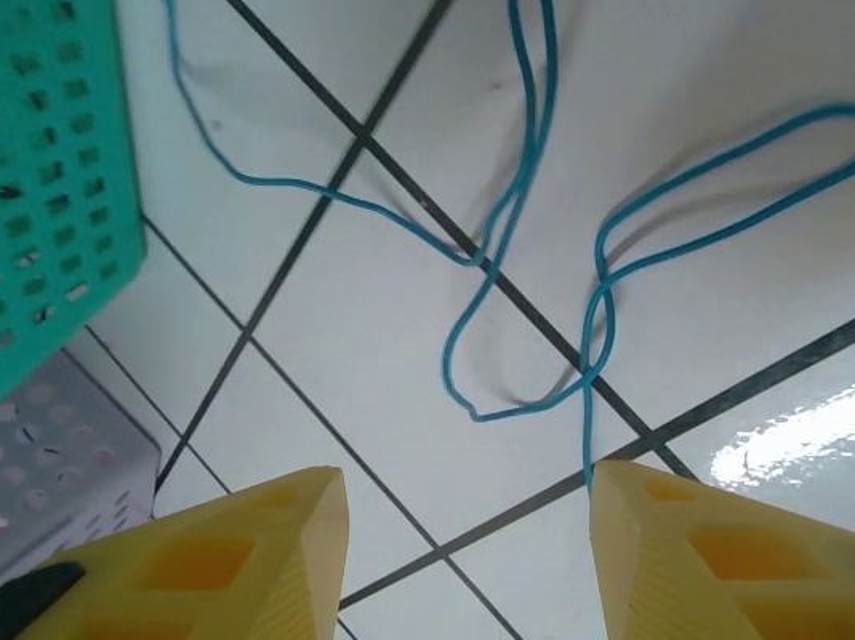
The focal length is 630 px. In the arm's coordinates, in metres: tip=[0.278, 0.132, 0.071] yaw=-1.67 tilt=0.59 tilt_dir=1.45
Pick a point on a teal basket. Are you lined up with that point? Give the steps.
Teal basket: pixel (40, 196)
Spot straight below the gripper: (619, 316)
Gap right in the image ~ -0.154 m
Gap up in the image ~ 0.015 m
Image right, in the arm's axes = (cos(yaw), sin(yaw)) = (cos(-1.67), sin(-1.67)) = (-0.099, -0.995)
Image up, in the arm's axes = (-sin(yaw), cos(yaw)) = (0.995, -0.099)
Move = gap right * image right + gap up * image up = -0.154 * (-0.099, -0.995) + 0.015 * (0.995, -0.099) = (0.030, 0.152) m
Goal = tip + move = (0.278, 0.132) + (0.030, 0.152) = (0.308, 0.284) m
Distance to move = sqrt(0.030**2 + 0.152**2) = 0.155 m
Lined up (within 0.02 m)? 0.155 >= 0.02, so no
